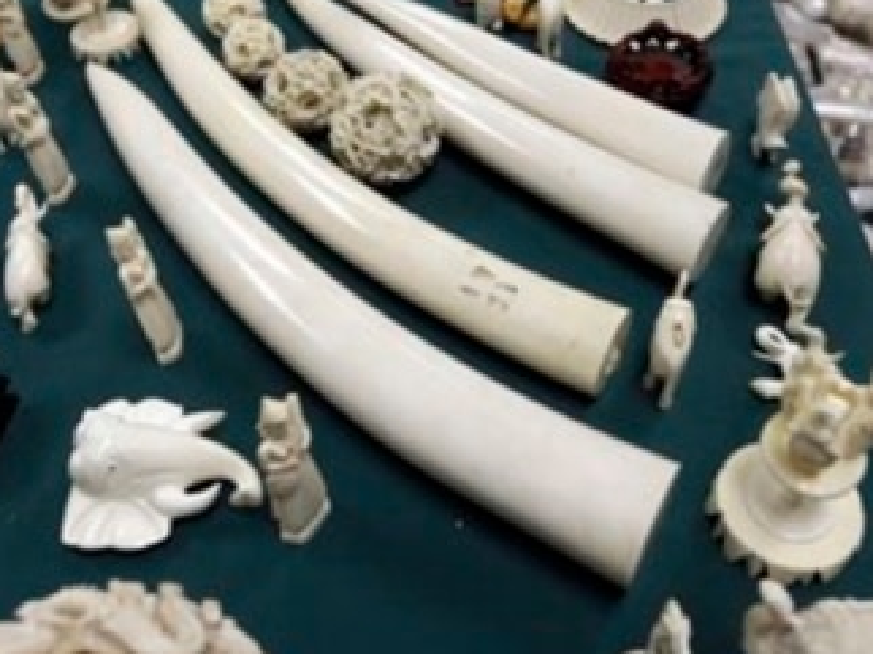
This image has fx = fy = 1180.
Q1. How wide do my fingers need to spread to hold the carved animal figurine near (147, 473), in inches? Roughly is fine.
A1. My estimate is 4 in.

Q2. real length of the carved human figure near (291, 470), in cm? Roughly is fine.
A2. That's around 8 cm.

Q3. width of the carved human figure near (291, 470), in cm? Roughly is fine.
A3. Around 3 cm across.

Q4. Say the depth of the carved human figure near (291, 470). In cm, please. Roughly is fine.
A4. Roughly 63 cm from the viewpoint.

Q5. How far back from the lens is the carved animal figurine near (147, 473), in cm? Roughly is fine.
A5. Estimated at 67 cm.

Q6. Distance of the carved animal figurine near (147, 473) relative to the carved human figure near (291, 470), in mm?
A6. Roughly 95 mm in a straight line.

